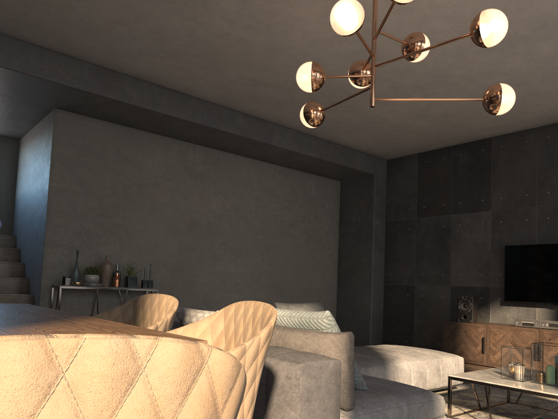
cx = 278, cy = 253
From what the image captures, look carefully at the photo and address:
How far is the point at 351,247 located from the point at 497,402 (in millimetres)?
4227

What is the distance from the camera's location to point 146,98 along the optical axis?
5.20m

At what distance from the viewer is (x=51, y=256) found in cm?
523

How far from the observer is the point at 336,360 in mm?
2131

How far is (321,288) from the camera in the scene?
788 centimetres

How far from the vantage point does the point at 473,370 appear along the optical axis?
19.0 ft

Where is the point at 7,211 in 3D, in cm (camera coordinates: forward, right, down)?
(645, -364, -56)

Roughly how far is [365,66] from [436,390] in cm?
287

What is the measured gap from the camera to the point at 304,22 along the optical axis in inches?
155

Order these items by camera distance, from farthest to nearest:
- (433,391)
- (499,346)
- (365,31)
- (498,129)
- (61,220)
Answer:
(498,129), (499,346), (61,220), (433,391), (365,31)

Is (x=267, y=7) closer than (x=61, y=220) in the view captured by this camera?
Yes

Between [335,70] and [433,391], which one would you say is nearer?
[433,391]

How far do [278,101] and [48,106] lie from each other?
2.54m

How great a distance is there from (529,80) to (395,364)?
3.22m

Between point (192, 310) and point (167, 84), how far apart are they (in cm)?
318

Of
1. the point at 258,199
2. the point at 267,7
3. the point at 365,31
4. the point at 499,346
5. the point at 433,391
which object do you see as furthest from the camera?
the point at 258,199

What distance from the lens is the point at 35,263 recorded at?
5414mm

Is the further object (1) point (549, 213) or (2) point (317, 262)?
(2) point (317, 262)

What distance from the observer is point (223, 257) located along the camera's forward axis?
6.66 metres

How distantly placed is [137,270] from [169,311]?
4.14m

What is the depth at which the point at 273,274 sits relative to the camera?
23.7 ft

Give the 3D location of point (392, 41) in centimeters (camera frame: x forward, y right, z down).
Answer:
(418, 99, -184)

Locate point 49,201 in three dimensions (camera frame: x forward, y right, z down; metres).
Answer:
(5.23, -2.49, -0.57)
